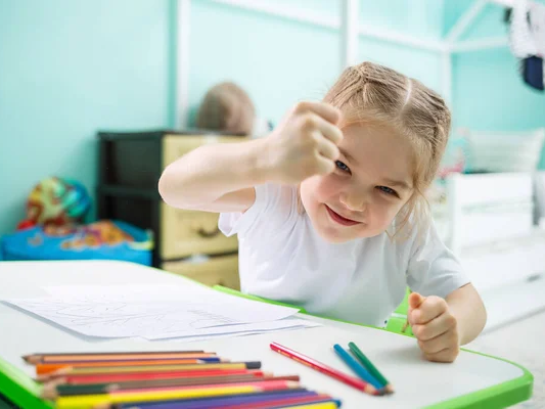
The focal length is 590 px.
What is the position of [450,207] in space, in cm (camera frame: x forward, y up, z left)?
(200, -1, -60)

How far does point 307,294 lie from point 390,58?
2.78m

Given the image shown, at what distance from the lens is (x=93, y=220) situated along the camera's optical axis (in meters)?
2.32

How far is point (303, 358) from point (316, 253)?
355mm

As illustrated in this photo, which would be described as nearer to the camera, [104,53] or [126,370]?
[126,370]

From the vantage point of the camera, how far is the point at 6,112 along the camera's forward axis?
2.03m

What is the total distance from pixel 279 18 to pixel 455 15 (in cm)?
143

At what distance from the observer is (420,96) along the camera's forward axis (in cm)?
72

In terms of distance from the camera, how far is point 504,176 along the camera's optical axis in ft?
7.44

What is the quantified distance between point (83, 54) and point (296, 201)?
166 centimetres

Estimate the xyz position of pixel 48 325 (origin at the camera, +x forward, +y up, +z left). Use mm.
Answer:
(526, -107, 198)

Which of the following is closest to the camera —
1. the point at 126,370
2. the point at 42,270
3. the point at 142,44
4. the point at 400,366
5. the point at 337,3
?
the point at 126,370

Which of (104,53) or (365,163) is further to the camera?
(104,53)

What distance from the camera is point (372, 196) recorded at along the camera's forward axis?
64cm

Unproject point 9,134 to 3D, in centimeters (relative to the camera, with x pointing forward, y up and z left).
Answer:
(204, 24, 90)

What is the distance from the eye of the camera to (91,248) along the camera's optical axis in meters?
1.86

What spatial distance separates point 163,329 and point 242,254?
37 cm

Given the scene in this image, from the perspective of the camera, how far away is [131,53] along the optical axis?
7.65 ft

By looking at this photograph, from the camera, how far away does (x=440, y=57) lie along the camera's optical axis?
365 centimetres

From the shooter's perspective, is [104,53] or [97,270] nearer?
[97,270]

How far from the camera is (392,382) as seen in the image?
1.40ft

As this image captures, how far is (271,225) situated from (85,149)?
159 centimetres

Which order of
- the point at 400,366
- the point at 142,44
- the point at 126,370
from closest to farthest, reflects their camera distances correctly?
the point at 126,370 → the point at 400,366 → the point at 142,44
